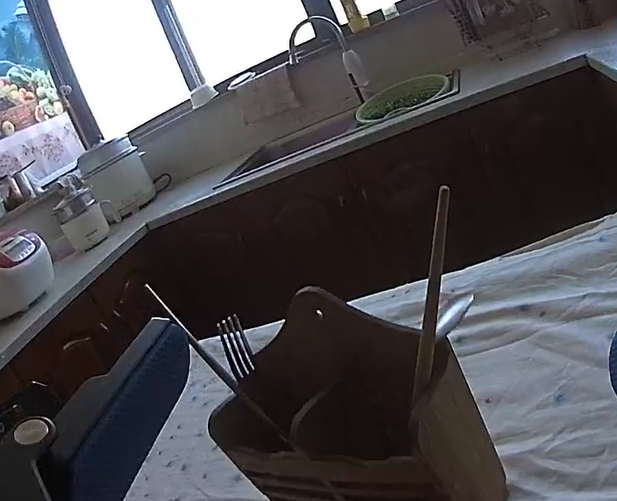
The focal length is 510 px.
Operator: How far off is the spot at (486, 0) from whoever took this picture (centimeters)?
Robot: 135.3cm
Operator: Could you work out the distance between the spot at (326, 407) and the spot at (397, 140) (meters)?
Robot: 1.105m
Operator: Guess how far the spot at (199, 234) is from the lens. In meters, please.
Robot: 1.609m
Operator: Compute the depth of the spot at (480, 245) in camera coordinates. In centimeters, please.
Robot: 137.1cm
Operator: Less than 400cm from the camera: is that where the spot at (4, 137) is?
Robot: yes
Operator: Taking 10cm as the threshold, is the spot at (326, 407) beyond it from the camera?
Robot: yes
